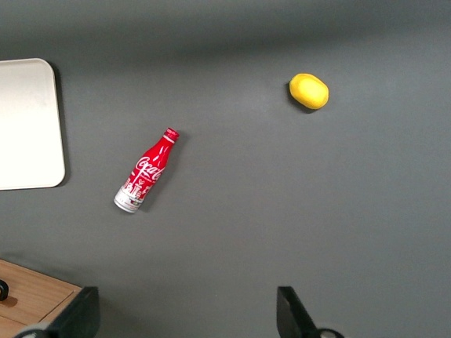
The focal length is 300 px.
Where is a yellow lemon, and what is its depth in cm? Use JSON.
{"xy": [309, 91], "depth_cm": 57.9}
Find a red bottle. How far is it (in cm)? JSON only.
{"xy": [147, 171], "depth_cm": 59.7}
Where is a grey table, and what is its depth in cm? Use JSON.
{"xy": [263, 220], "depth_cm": 65.5}
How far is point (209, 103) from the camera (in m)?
0.63
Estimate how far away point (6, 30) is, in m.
0.62
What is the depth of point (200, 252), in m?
0.67
